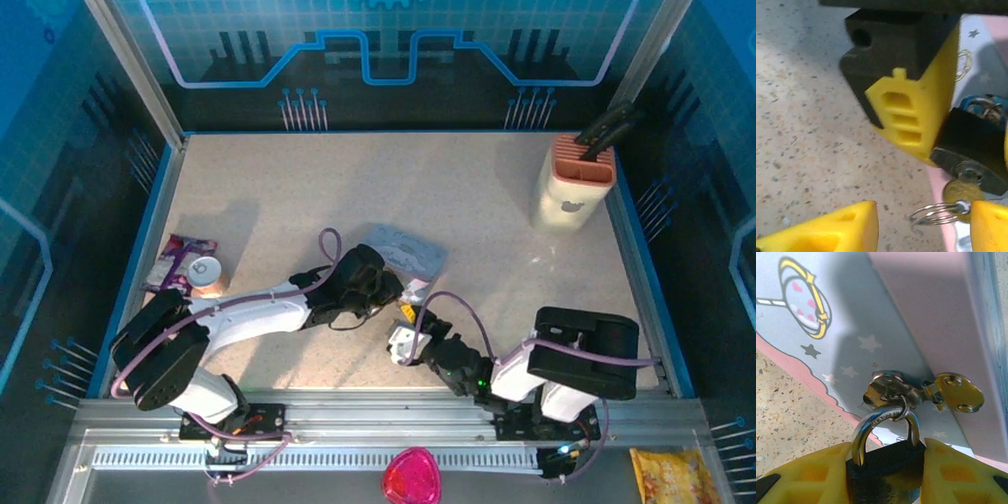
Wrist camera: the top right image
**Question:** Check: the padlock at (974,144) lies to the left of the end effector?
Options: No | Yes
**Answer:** No

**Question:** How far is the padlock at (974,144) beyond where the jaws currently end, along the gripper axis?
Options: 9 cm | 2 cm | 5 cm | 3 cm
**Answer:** 3 cm

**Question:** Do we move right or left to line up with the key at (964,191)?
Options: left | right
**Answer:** right

